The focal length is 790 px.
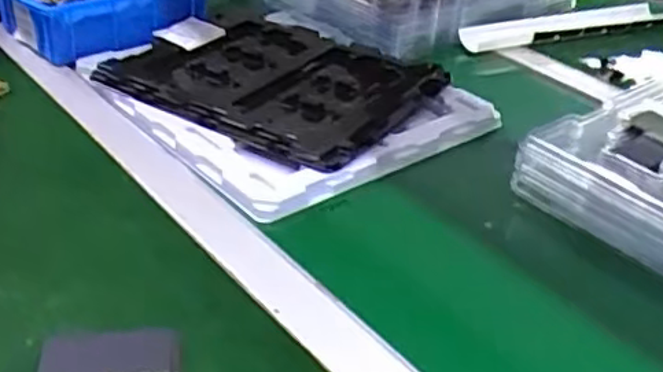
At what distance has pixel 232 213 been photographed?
23.21 inches

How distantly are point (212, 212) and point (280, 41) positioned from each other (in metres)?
0.25

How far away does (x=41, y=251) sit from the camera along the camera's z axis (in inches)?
20.74

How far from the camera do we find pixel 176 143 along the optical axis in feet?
2.15

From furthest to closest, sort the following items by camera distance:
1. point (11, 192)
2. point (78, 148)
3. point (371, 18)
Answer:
1. point (371, 18)
2. point (78, 148)
3. point (11, 192)

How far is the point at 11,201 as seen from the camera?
56.2cm

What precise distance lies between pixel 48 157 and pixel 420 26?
407 millimetres

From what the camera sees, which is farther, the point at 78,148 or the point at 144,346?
the point at 78,148

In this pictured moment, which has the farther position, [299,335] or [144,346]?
[299,335]

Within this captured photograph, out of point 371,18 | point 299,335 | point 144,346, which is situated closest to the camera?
point 144,346

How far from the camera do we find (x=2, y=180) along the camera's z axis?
1.907 ft

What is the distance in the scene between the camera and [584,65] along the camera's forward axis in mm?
840

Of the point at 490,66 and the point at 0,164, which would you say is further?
the point at 490,66

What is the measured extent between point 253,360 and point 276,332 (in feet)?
0.10

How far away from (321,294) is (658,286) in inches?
9.75

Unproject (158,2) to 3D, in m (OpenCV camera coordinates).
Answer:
(-0.170, -0.181, 0.777)

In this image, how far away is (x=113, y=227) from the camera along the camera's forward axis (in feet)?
1.82

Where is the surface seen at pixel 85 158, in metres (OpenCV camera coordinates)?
(-0.200, -0.022, 0.640)

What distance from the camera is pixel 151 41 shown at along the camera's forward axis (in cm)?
76.2

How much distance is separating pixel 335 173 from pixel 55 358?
26.0 cm

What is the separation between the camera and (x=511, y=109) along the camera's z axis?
0.89 m

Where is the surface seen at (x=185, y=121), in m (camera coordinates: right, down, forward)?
(-0.121, -0.054, 0.658)

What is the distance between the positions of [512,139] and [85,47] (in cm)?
41.9
